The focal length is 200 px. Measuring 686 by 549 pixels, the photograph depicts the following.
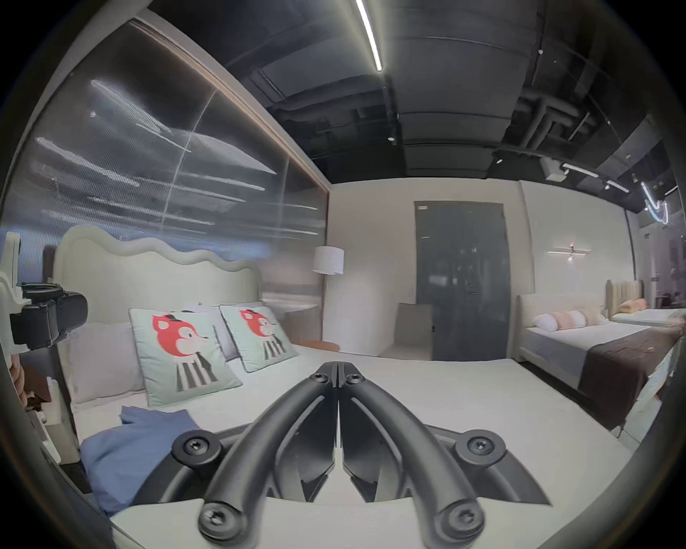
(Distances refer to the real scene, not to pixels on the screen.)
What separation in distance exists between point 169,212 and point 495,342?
3736 millimetres

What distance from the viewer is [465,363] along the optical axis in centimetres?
103.9

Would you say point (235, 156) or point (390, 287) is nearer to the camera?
point (235, 156)

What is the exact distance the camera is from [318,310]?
9.322 feet

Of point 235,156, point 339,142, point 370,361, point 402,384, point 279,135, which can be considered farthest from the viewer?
point 339,142

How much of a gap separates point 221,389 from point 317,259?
5.952ft

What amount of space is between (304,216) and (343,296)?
1267 millimetres

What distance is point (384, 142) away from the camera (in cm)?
303.6

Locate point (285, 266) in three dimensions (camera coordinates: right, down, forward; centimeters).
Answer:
(-62.5, -9.9, 213.7)

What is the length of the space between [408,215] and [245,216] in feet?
7.317

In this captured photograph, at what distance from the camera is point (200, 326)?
28.82 inches

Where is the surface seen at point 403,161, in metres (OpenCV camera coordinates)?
(0.891, -1.690, 2.632)

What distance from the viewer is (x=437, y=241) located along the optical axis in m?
2.662

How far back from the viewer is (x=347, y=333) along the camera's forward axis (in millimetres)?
2893

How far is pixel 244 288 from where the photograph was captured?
4.809 feet

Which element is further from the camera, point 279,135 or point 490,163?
point 490,163

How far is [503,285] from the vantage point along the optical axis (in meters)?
2.298

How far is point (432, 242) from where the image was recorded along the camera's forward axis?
268.7cm

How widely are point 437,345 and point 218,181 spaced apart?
10.150 feet

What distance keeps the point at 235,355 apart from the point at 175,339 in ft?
1.564

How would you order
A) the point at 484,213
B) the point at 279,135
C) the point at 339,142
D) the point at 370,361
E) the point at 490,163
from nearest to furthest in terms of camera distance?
the point at 370,361 → the point at 279,135 → the point at 490,163 → the point at 484,213 → the point at 339,142

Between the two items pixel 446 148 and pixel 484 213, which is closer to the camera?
pixel 446 148

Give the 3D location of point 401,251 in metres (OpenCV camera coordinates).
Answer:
(0.831, -0.345, 2.812)
